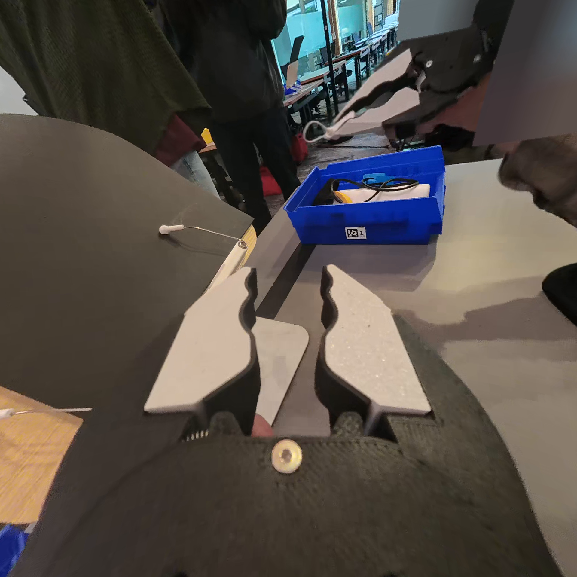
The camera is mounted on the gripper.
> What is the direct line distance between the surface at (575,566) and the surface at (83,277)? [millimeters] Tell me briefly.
It comes to 451mm.
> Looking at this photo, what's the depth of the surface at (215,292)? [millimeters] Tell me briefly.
I'd estimate 104mm.
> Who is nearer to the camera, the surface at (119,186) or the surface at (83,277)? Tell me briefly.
That's the surface at (83,277).
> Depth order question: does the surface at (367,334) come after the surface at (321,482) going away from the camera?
Yep.
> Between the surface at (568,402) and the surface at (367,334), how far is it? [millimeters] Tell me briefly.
Around 315mm, point to point.
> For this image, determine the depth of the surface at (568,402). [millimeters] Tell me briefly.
243mm or so.
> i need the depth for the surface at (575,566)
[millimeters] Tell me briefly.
Around 178mm.
